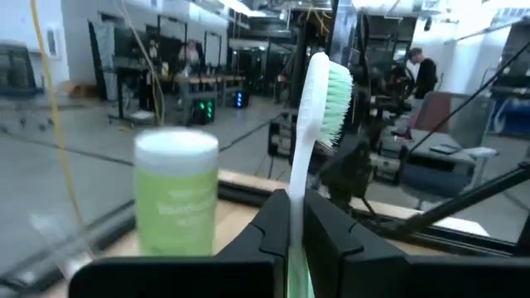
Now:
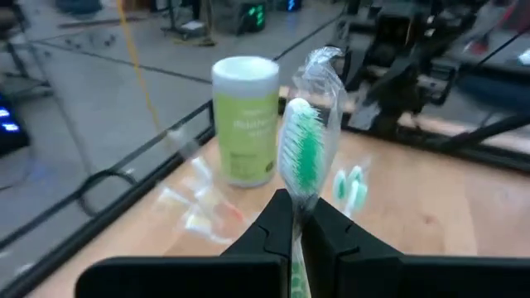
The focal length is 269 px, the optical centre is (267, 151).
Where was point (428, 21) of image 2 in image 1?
[371, 101]
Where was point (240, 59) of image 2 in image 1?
[174, 133]
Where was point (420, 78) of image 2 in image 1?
[372, 156]
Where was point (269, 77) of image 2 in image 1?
[205, 152]
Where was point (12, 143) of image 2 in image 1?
out of view
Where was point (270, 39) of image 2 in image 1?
[218, 131]
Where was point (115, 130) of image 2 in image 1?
[24, 223]
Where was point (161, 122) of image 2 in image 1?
[89, 212]
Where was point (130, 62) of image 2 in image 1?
[64, 147]
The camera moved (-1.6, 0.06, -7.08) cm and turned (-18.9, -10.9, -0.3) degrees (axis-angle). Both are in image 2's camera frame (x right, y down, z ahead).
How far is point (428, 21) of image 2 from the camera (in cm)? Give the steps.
Same point in image 1: (371, 101)
Lens distortion: small
Without the rotation = (371, 101) rotated by (18.9, 10.9, 0.3) degrees = (456, -12)
Parallax in y = -12 − 21 = -33 px
Pixels from centre = -12 − 151 = -163 px
Depth = (focal length × move down − pixels from centre × move ahead) ÷ parallax = (269 × 0.06 − (-163) × (-7.08)) ÷ (-33) = (16.14 − 1154.04) ÷ (-33) = -1137.9 ÷ (-33) = 34.5 cm
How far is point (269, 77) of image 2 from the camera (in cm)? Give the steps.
Same point in image 1: (205, 152)
Lens distortion: small
Without the rotation = (205, 152) rotated by (18.9, 10.9, 0.3) degrees = (256, 61)
Parallax in y = 61 − 77 = -16 px
Pixels from centre = 61 − 151 = -90 px
Depth = (focal length × move down − pixels from centre × move ahead) ÷ parallax = (269 × 0.06 − (-90) × (-7.08)) ÷ (-16) = (16.14 − 637.2) ÷ (-16) = -621.06 ÷ (-16) = 38.8 cm
